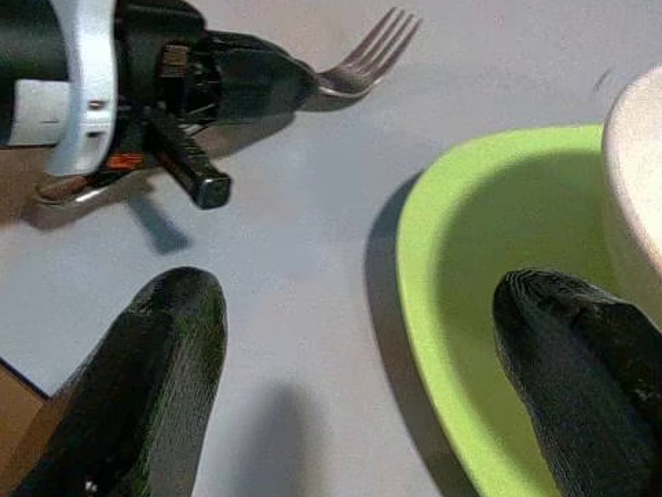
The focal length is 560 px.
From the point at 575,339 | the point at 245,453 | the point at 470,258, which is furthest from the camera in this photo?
the point at 470,258

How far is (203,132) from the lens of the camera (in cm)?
23.4

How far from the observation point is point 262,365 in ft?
0.562

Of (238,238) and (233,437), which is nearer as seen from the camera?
(233,437)

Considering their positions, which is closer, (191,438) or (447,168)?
(191,438)

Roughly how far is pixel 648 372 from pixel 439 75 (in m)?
0.223

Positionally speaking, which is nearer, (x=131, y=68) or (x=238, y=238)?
(x=131, y=68)

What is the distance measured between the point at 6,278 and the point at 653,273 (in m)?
0.187

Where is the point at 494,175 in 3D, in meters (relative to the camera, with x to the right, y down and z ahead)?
(0.061, -0.027, 0.209)

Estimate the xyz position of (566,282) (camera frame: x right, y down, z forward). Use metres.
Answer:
(0.037, 0.005, 0.090)

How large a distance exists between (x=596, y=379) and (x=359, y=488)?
0.321ft

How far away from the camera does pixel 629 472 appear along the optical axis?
0.065 metres

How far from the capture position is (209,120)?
0.653ft

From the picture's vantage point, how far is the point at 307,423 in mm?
162

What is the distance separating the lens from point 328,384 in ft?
0.556

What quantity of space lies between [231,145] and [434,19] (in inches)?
5.56

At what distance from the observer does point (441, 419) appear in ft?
0.488

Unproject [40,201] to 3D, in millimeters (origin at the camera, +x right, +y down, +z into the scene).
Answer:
(-108, -17, 204)

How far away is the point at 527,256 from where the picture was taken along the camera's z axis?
0.193 m

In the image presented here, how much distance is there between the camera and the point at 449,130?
0.795ft

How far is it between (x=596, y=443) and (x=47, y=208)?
0.638ft

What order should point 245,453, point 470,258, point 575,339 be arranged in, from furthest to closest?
point 470,258 > point 245,453 > point 575,339

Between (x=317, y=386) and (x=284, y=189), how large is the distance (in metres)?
0.081
